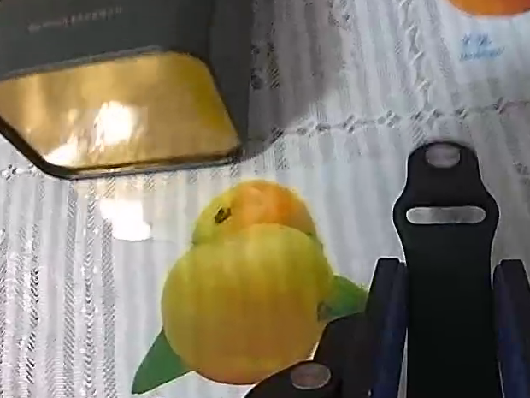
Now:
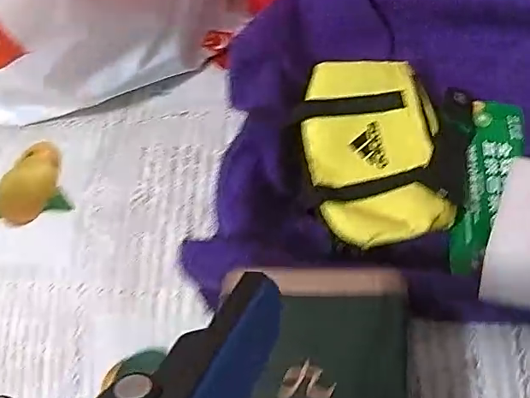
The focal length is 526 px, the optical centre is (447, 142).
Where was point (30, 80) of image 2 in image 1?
out of view
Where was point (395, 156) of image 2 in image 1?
out of view
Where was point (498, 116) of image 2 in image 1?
out of view
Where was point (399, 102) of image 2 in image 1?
out of view
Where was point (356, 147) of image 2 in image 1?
out of view
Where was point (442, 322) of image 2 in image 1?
out of view
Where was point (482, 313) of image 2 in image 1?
out of view
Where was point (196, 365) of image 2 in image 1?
on the gripper
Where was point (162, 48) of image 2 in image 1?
out of view
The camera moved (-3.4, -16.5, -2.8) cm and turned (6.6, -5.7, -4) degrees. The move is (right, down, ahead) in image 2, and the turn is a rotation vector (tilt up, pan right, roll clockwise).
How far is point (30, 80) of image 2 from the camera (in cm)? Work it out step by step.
Match in image 1: out of view, so can't triangulate
Depth: about 24.3 cm
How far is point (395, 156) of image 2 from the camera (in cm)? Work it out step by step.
Match in image 1: out of view, so can't triangulate
Depth: about 28.2 cm
